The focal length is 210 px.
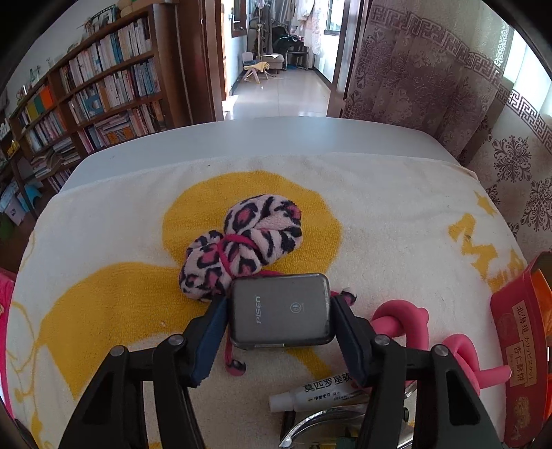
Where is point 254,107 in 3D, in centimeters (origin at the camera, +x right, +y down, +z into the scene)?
(-25.6, -142.5, 191.6)

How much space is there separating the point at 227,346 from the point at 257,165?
0.180 meters

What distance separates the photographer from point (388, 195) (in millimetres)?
200

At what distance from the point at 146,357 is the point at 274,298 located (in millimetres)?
66

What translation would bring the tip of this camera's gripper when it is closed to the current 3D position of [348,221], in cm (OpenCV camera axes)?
(6.1, -5.3, 4.7)

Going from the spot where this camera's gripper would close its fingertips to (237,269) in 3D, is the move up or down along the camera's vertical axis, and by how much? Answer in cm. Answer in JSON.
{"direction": "up", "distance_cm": 2.0}

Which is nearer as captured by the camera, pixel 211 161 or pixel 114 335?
pixel 114 335

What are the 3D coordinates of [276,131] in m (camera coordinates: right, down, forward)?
(-0.004, -0.159, 0.275)

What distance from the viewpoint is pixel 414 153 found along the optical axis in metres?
0.267

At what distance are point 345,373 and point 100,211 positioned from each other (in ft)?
0.935

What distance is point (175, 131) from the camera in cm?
28.6

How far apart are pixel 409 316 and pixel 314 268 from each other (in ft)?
0.247

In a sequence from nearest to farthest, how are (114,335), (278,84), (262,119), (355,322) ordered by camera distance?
(355,322), (114,335), (262,119), (278,84)

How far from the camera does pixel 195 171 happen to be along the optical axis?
21.6cm

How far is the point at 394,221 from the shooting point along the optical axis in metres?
0.180

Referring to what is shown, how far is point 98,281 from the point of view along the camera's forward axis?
0.136 meters

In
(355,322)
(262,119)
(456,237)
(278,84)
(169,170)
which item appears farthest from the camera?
(278,84)

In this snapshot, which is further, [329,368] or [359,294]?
[359,294]

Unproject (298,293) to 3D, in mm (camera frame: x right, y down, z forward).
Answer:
(10, 25, 103)

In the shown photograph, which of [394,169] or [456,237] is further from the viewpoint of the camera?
[394,169]

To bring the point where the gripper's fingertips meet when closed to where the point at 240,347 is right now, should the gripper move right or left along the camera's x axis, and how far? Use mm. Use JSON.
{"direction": "left", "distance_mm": 20}

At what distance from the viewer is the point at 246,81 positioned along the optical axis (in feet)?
7.926

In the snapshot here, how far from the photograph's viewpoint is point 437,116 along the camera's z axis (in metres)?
0.297

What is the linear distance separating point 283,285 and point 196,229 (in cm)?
10.2

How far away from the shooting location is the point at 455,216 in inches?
7.47

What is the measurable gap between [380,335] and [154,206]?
214 mm

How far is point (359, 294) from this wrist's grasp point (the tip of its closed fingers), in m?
0.059
